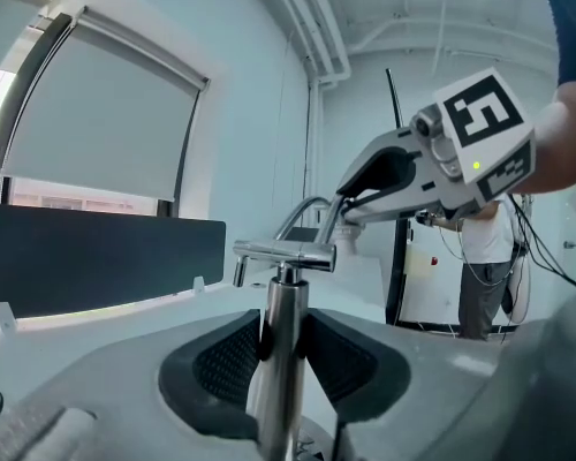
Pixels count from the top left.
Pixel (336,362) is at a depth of eight centimetres.
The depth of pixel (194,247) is fifty-three centimetres.
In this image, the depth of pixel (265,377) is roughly ten centimetres.
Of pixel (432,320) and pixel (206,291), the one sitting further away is pixel (432,320).
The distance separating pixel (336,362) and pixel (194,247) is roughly fifty-six centimetres.
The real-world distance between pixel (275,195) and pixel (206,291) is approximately seventy-five centimetres.
